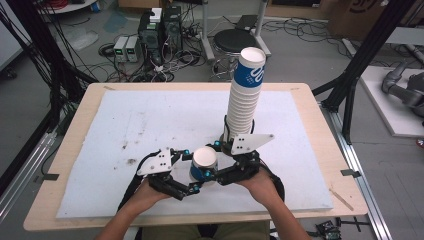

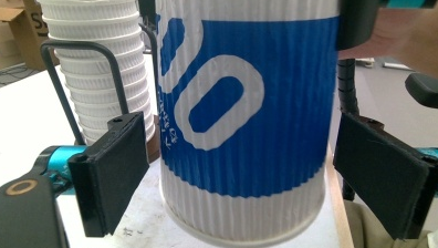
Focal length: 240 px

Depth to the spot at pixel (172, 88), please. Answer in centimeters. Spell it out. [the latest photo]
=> Eight centimetres
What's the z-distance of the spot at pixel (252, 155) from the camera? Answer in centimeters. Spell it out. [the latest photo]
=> Eight centimetres
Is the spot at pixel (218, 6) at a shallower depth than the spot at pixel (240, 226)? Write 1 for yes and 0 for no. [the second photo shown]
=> 1
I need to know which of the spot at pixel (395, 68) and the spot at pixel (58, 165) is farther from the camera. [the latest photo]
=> The spot at pixel (395, 68)
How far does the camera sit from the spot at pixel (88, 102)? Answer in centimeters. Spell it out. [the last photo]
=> Twenty-two centimetres
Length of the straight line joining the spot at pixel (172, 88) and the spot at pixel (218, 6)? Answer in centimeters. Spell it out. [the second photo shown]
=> Three centimetres
